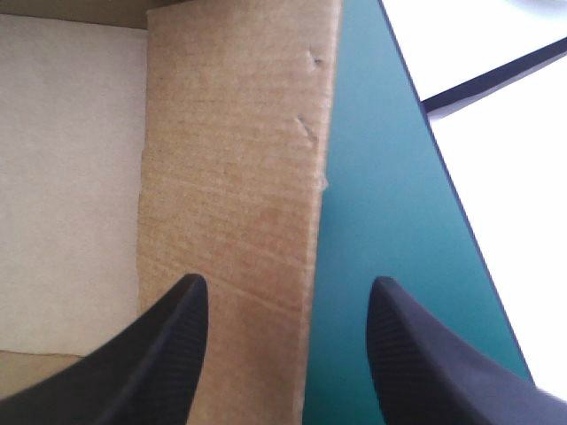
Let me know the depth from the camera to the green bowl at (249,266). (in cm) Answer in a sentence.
I can't find the green bowl in this picture.
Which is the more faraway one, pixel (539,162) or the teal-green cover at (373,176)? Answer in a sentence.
Between pixel (539,162) and the teal-green cover at (373,176), the object deeper in the scene is pixel (539,162).
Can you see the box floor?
yes
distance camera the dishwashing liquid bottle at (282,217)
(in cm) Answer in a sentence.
I'd need a view that shows the dishwashing liquid bottle, and this one doesn't.
